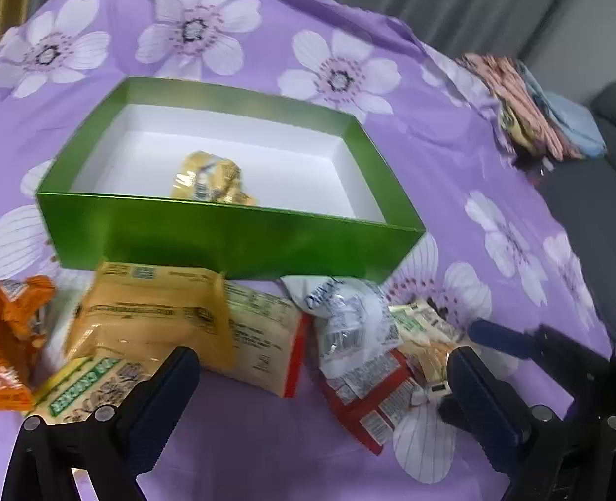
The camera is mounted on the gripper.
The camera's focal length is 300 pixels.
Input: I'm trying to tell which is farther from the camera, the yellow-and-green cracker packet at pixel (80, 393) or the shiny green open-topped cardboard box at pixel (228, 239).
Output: Farther: the shiny green open-topped cardboard box
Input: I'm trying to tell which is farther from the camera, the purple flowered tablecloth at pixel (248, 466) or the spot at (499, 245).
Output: Farther: the spot at (499, 245)
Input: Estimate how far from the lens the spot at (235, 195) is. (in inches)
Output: It's 8.6 inches away.
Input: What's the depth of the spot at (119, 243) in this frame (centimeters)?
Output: Approximately 16.5 centimeters.
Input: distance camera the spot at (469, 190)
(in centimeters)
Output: 50.1 centimeters from the camera.
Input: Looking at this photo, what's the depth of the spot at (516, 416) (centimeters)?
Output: About 5.6 centimeters from the camera.
